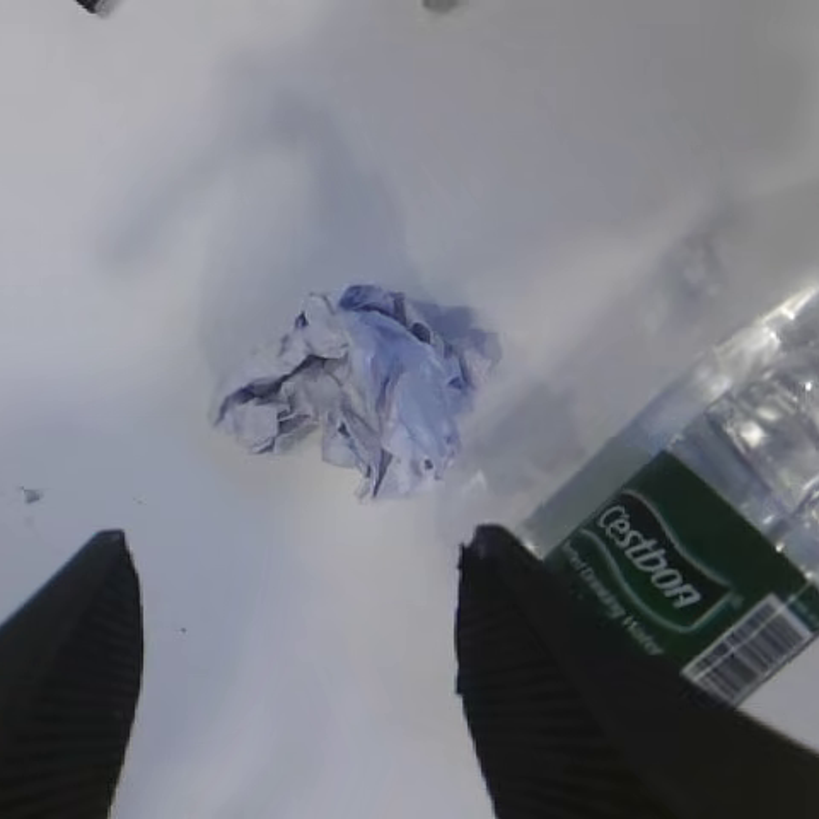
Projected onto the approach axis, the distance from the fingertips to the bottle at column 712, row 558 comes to seven centimetres.
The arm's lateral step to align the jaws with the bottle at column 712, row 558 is eleven centimetres to the right.
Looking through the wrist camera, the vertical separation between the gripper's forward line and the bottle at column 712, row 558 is six centimetres down.
